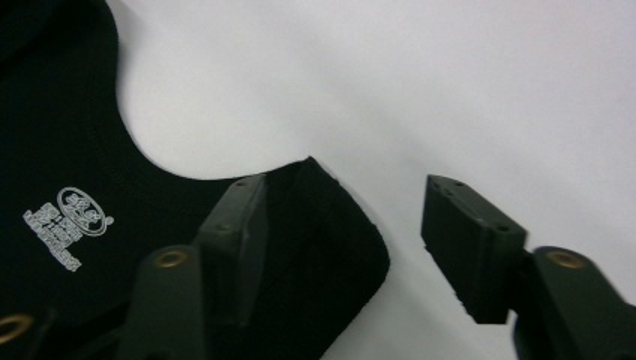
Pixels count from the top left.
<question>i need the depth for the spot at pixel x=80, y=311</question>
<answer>117 millimetres, roughly.</answer>
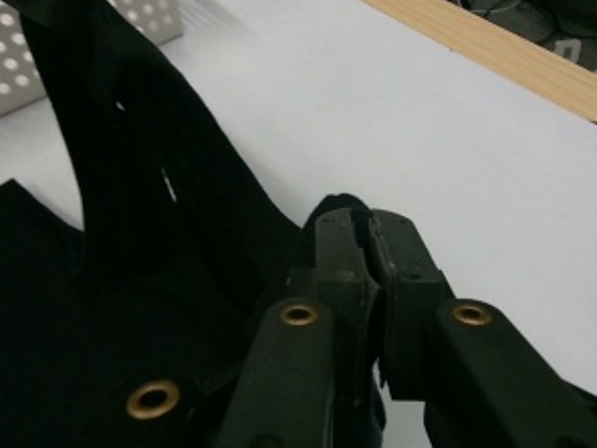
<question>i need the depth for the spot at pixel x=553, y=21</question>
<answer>1486 millimetres, roughly.</answer>
